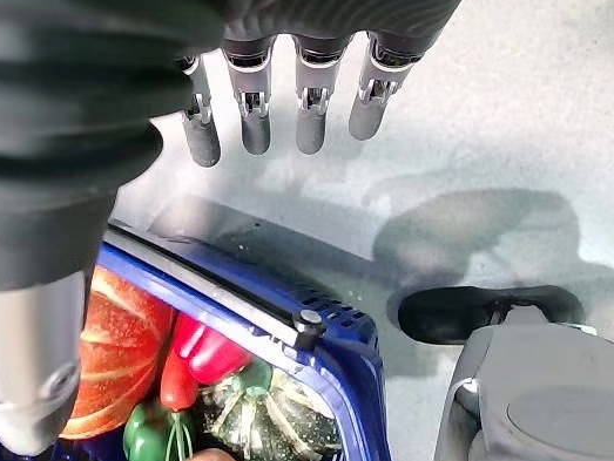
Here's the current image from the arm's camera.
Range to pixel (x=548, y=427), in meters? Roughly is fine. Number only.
0.19
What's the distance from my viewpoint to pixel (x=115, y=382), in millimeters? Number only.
381
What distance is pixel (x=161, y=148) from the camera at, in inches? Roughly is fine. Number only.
3
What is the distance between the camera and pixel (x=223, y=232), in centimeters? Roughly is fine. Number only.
68
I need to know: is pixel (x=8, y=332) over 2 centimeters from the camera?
yes
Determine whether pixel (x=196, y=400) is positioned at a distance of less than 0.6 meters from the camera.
yes
